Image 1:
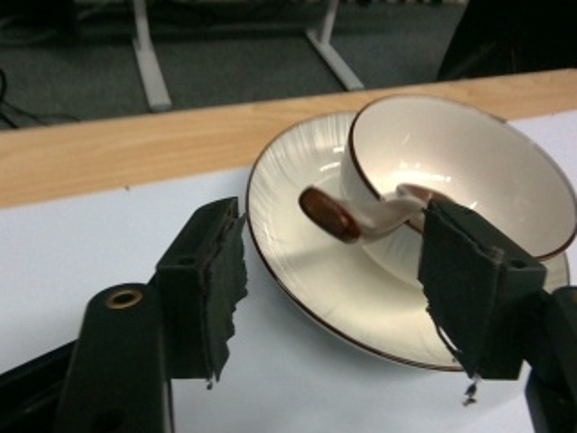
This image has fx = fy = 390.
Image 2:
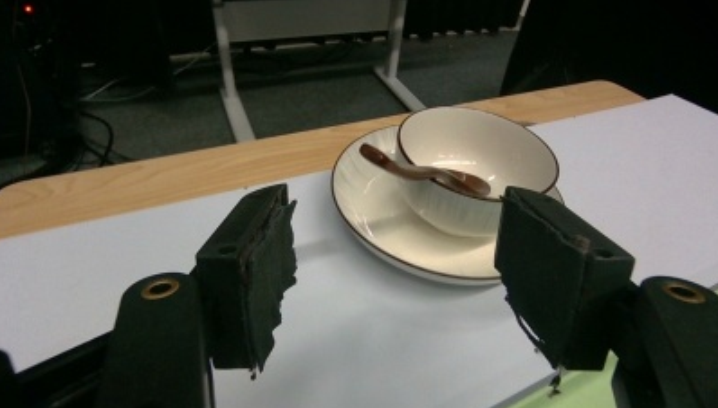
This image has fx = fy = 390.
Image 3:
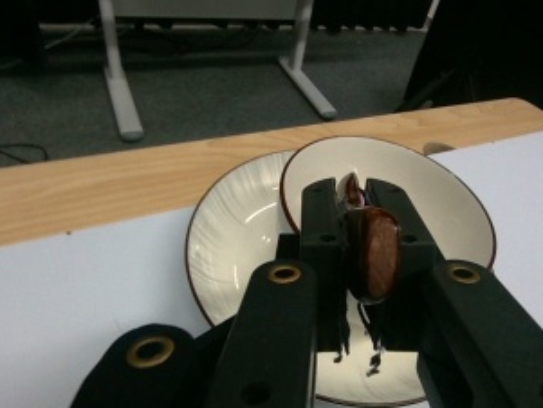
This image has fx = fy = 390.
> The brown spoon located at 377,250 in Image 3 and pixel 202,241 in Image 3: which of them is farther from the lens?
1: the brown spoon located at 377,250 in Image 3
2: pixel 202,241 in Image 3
2
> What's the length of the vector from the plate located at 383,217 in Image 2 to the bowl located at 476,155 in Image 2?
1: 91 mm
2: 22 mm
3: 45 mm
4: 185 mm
1
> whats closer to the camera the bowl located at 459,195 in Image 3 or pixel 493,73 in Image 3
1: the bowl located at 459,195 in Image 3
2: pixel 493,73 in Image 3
1
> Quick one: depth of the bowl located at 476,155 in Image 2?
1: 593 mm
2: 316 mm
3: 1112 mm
2
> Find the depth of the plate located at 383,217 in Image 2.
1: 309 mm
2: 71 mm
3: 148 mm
1
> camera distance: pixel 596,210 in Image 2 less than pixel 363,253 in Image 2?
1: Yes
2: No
2
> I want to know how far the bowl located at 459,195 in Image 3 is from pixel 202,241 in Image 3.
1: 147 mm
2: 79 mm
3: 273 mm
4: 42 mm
1
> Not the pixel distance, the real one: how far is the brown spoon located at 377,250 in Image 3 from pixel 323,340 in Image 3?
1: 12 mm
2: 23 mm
2
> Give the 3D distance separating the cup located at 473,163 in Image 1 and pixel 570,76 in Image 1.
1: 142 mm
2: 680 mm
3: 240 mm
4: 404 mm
4
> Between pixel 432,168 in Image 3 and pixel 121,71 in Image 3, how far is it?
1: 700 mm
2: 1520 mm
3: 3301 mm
2
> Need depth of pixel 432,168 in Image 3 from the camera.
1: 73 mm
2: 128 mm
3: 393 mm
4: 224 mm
4
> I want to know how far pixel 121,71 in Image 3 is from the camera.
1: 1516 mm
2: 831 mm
1
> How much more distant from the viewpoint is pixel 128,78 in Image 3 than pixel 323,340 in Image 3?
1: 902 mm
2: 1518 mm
2
